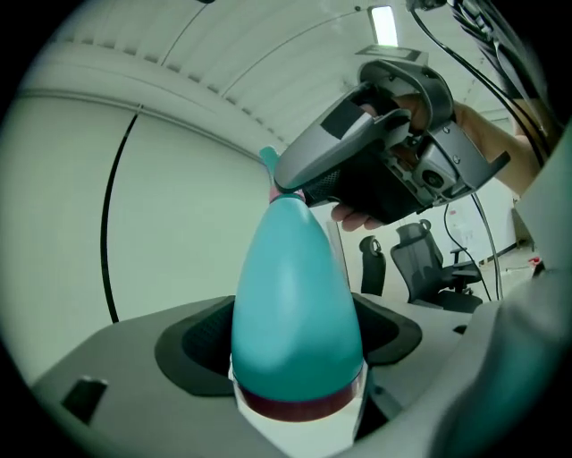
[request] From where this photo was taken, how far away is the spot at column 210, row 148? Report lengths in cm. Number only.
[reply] 120.7
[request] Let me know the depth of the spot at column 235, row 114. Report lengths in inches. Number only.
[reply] 49.7
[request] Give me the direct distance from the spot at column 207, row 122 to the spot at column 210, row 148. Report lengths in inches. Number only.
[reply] 11.5
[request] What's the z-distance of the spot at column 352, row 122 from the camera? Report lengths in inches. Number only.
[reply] 2.3
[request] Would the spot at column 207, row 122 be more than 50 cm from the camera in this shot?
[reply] Yes.
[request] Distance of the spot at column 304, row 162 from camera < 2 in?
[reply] No.
